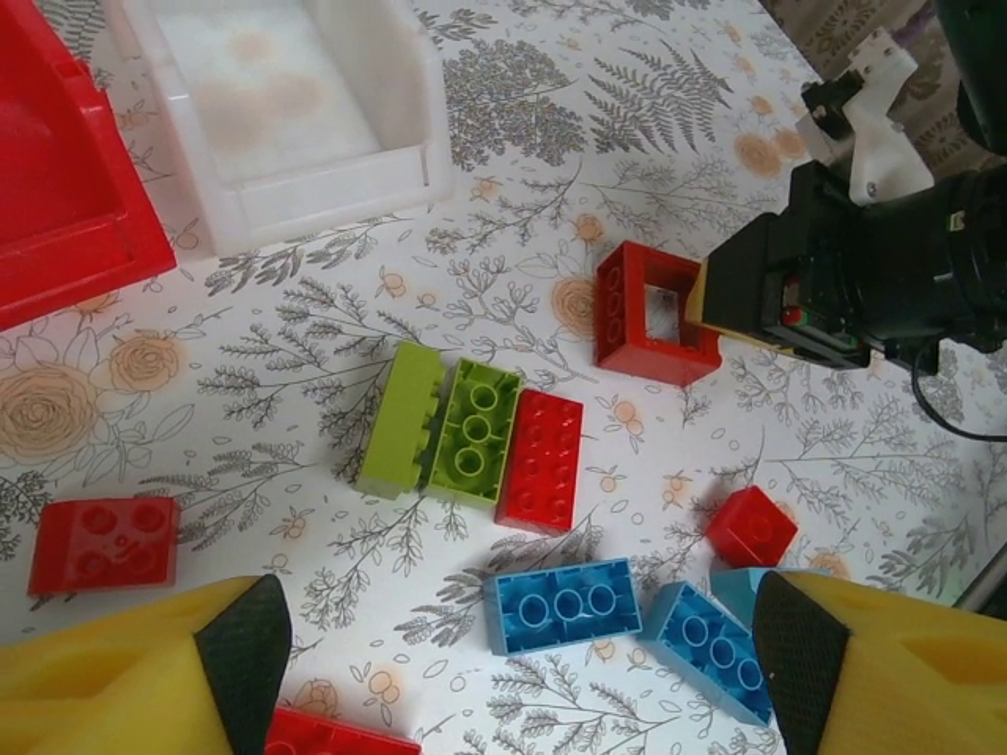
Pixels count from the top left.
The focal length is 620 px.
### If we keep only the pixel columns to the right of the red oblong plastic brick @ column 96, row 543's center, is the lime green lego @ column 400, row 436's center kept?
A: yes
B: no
A

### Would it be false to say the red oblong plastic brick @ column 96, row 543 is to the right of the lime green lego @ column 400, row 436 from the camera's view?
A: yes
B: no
A

